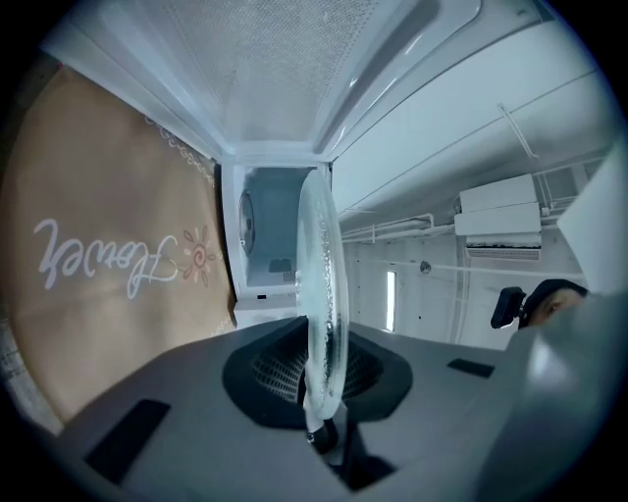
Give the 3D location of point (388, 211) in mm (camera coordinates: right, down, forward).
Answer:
(1534, -777, 2827)

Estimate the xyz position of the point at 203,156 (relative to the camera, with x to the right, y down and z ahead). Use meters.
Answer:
(-0.197, -0.166, 0.203)

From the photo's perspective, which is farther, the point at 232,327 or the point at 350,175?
the point at 350,175

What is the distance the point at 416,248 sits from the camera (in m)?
2.773

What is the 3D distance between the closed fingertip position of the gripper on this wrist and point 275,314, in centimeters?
27.0

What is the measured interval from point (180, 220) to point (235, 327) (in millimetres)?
311

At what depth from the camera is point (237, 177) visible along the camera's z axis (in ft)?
0.944

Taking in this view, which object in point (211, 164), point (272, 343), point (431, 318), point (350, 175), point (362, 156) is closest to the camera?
point (272, 343)

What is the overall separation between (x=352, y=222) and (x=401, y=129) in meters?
3.323

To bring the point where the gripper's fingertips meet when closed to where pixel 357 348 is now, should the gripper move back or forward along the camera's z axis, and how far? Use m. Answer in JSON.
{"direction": "back", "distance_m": 0.042}

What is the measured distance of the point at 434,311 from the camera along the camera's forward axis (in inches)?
88.89

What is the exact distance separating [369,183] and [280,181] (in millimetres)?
1444

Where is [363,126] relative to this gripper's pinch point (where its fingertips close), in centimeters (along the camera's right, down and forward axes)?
(5.2, -20.1, 3.4)

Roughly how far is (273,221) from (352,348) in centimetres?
53.9

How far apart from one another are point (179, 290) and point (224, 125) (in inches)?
8.73

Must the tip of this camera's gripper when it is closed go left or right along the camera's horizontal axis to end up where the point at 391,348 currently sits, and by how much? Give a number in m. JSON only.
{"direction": "right", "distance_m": 0.030}

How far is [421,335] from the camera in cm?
247.4

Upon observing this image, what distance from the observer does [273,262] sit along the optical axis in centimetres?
48.8

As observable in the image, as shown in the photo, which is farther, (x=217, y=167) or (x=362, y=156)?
(x=362, y=156)

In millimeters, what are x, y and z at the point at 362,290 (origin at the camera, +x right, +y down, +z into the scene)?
(1712, 1481, 4959)

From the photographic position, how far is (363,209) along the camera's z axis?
8.954 ft

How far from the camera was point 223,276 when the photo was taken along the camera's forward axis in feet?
1.004

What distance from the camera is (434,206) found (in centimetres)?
193.4

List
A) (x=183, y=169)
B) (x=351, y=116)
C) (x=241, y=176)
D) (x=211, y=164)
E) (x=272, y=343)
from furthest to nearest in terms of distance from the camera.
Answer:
(x=241, y=176) → (x=211, y=164) → (x=183, y=169) → (x=351, y=116) → (x=272, y=343)

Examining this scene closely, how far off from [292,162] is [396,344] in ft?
1.057

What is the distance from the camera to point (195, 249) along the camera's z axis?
0.670 feet
